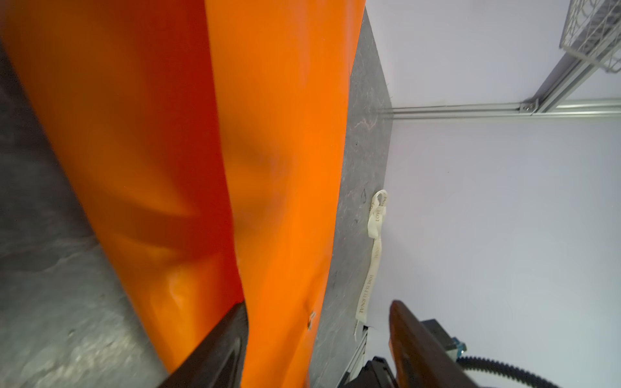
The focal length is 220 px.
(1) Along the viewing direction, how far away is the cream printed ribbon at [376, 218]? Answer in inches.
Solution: 24.3 in.
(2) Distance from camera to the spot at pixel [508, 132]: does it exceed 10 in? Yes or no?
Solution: Yes.
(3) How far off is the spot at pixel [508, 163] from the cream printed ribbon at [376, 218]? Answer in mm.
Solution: 424 mm.
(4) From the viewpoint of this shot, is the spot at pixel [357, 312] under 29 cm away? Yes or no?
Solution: No.
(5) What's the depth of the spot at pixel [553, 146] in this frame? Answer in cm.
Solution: 60.1 cm.
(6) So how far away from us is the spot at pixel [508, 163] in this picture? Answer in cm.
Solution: 64.2 cm.
